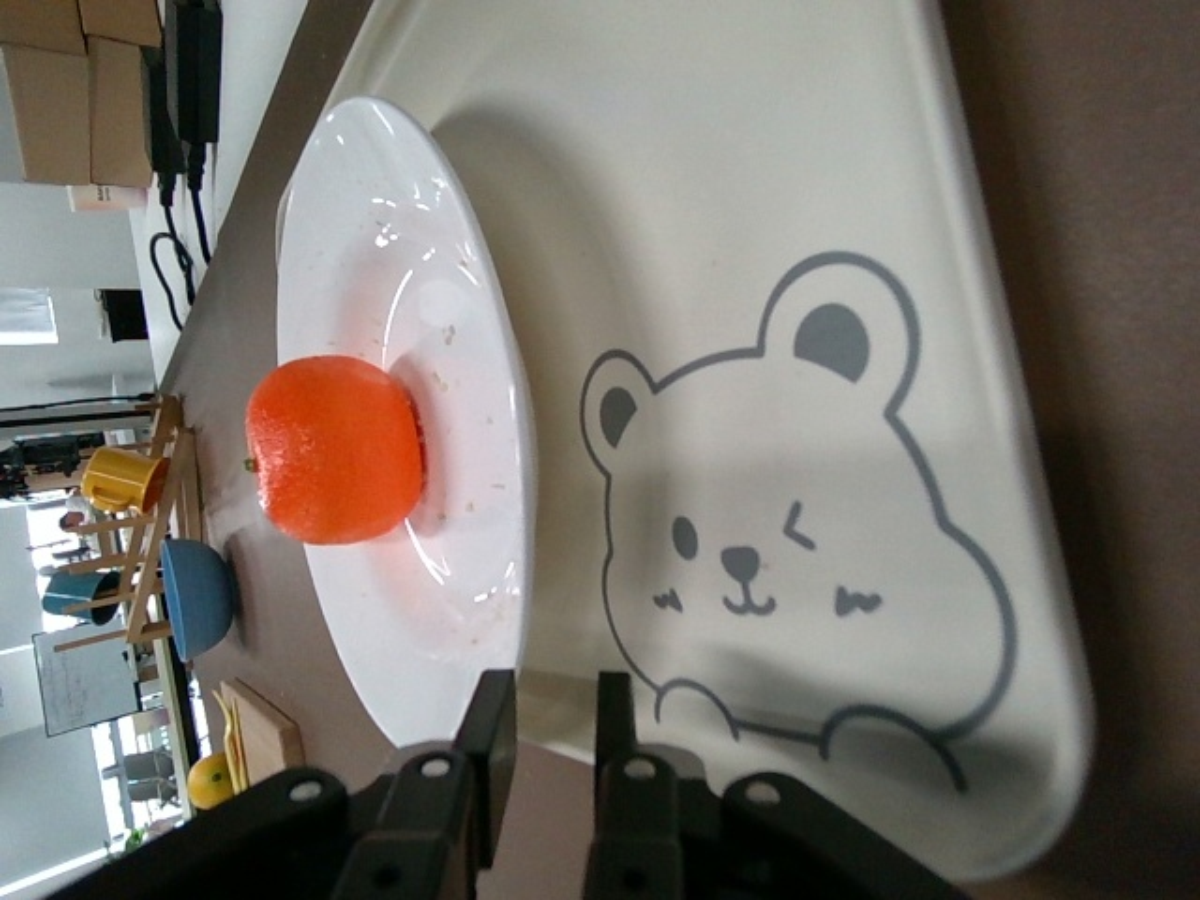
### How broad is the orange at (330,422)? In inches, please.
Around 2.4 in, I'd say.

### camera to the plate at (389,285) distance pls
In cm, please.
Around 28.3 cm.

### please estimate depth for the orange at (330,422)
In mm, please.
I'd say 261 mm.

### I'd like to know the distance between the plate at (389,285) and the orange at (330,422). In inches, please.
Around 2.4 in.

